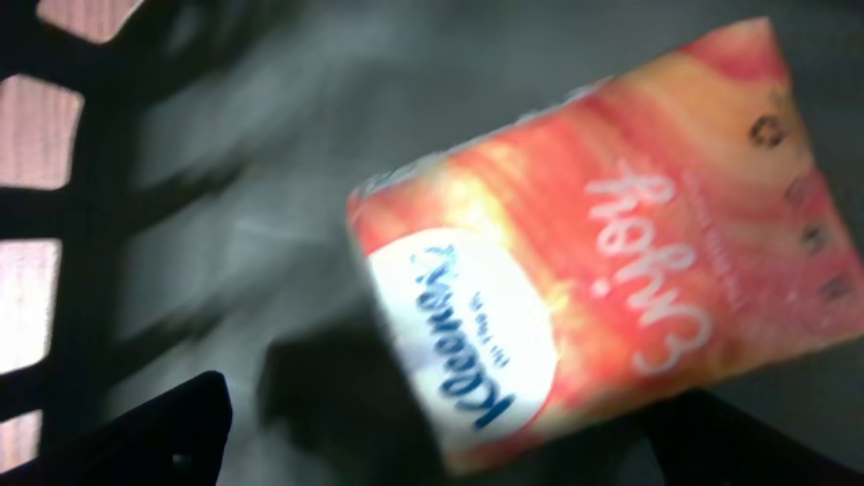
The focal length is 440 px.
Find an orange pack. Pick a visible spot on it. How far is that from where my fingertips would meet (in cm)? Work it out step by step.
Where the fingertips would meet: pixel (431, 398), depth ≈ 9.5 cm
Orange pack: pixel (613, 261), depth ≈ 6.7 cm
Forward = object depth - fingertip depth = 6.7 - 9.5 = -2.8 cm
Right of the fingertips ≈ 2.8 cm
Down from the fingertips ≈ -3.1 cm
Total distance = √(forward² + right² + down²) = √((-2.8)² + 2.8² + (-3.1)²) = 5.0 cm
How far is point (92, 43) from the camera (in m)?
0.086
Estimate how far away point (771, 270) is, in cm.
6.4
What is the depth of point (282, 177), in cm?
10.3
